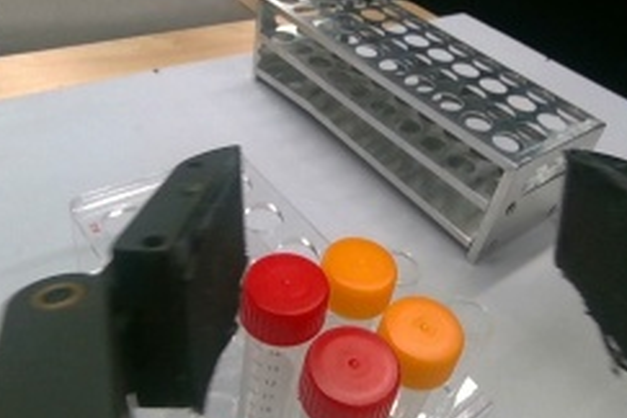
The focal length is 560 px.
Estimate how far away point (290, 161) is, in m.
0.386
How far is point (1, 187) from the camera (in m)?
0.317
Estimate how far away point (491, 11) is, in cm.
139.1
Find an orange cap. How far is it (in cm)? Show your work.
Pixel: (419, 328)
Endpoints: (404, 297), (444, 381)
Span in the image = √((444 - 404)² + (381 - 297)²) = 93 px
True span ≈ 2.2 cm
Distance from the camera = focal length · true span / span in the image = 560 · 2.2 / 93 = 13.2 cm
